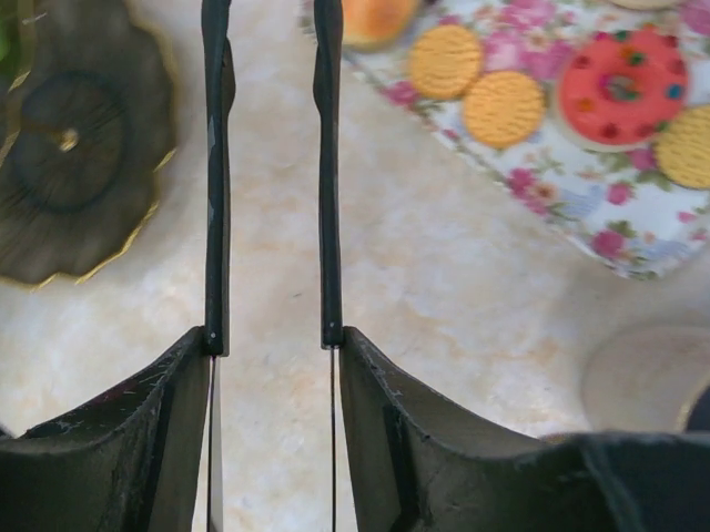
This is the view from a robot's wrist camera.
Q1. Where, left or right, would the rose tray located at column 636, row 221 be in a left-right mirrored copy of the picture?
A1. left

Q2. Shifting the gripper to the camera's right: is that moving closer to the red doughnut?
A2. yes

Q3. Rotating the image by a half turn, which half holds the red doughnut, right or left?
A3. left

